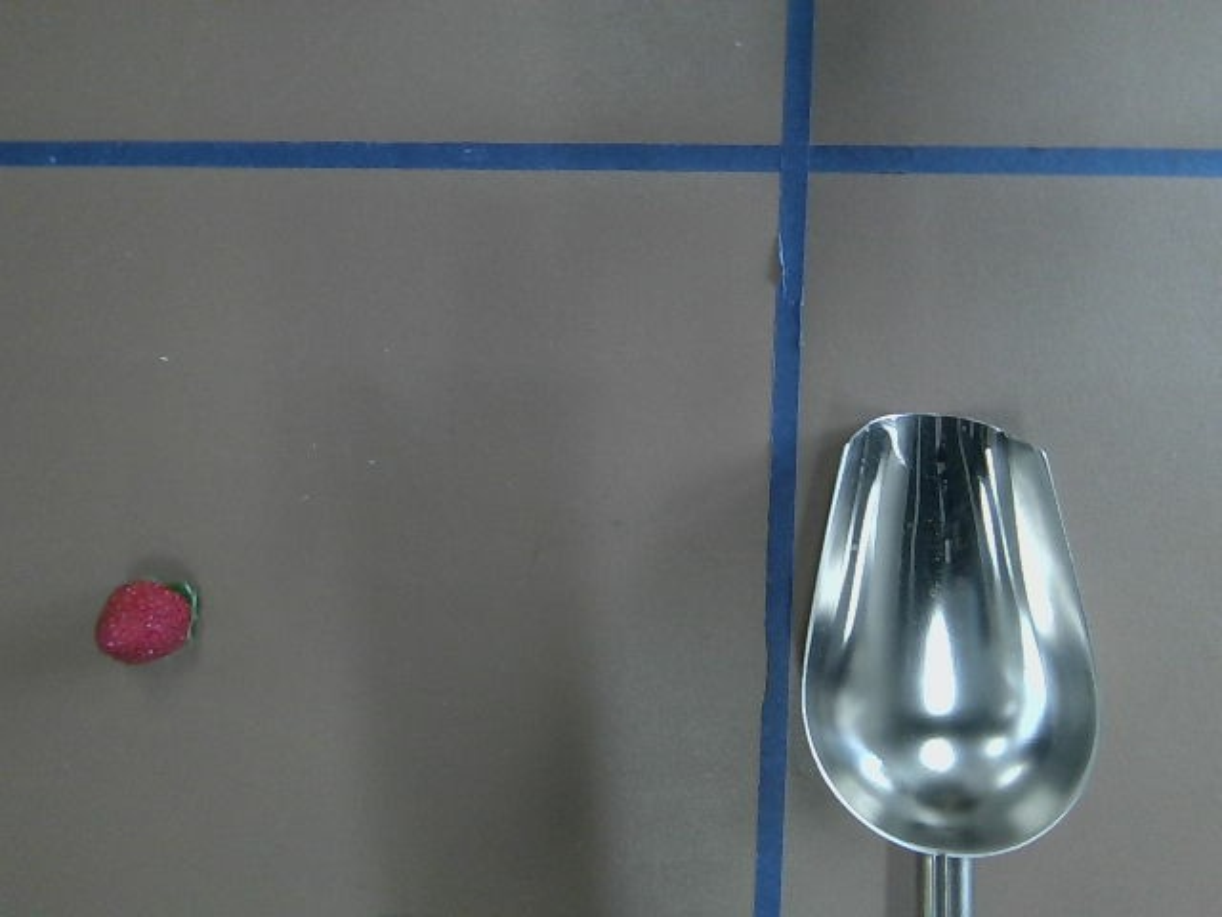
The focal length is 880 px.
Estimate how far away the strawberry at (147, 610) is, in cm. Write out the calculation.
True size ≈ 3.0 cm
Endpoints: (147, 581), (147, 661)
Size in the image = 661 - 581 = 80 px
Depth = focal length * true size / size in the image = 880 * 3.0 / 80 = 33.0 cm
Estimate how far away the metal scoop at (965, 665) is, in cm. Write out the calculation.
True size ≈ 9.9 cm
Endpoints: (804, 665), (1093, 665)
Size in the image = 1093 - 804 = 289 px
Depth = focal length * true size / size in the image = 880 * 9.9 / 289 = 30.1 cm
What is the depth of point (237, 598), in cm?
34.8
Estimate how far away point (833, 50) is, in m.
0.329
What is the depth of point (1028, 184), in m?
0.327
